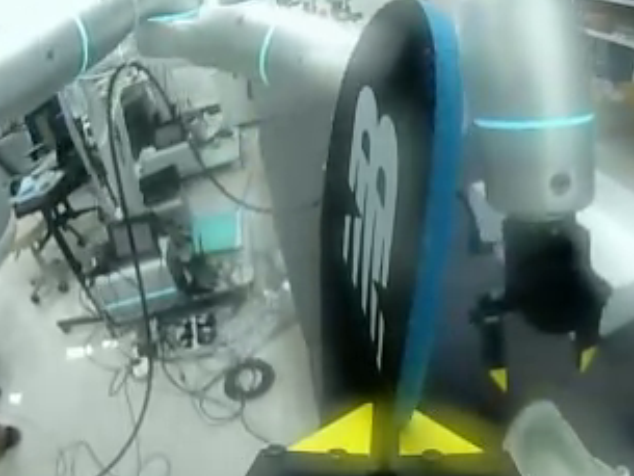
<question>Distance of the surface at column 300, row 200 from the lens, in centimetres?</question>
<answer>110.3 cm</answer>
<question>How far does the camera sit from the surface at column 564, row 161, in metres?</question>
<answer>0.284 m</answer>
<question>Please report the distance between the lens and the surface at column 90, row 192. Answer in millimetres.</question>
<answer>3431 mm</answer>
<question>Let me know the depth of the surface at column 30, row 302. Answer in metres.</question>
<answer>2.426 m</answer>
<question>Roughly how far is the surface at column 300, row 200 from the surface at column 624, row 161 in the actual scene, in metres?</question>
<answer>2.571 m</answer>
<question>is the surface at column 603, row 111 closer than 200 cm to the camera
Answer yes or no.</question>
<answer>No</answer>
